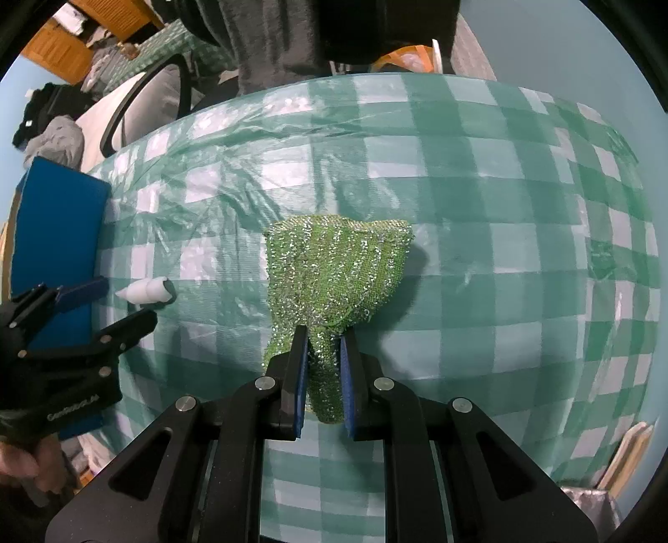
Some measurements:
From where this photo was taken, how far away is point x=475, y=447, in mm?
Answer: Approximately 45 millimeters.
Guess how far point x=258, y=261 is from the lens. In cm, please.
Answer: Around 15.6 centimeters.
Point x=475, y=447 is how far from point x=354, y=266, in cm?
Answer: About 9.0 centimeters.
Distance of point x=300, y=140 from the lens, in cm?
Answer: About 15.7 centimeters from the camera.
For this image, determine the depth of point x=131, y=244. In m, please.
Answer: About 0.188 meters.
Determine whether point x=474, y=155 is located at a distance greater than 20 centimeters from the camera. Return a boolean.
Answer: False
